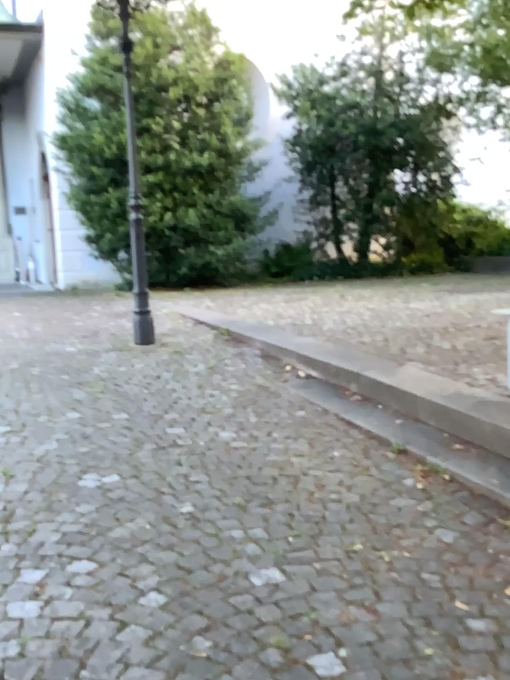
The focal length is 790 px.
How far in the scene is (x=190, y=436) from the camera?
424 cm

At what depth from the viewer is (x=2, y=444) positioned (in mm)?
4133

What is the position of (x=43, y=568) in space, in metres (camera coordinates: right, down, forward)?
(-0.72, 0.78, 2.67)

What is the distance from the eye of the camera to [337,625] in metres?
2.32

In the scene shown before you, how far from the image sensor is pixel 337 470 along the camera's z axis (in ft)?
12.2

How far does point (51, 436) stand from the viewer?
14.0ft

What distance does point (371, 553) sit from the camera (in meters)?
2.80

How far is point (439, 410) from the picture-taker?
417 cm

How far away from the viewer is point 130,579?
2590mm

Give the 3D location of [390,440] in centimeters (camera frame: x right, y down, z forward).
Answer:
(71, 53, 417)

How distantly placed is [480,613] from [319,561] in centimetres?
59

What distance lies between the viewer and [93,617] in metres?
2.35

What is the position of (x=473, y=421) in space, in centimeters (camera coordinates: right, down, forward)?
(107, 40, 389)
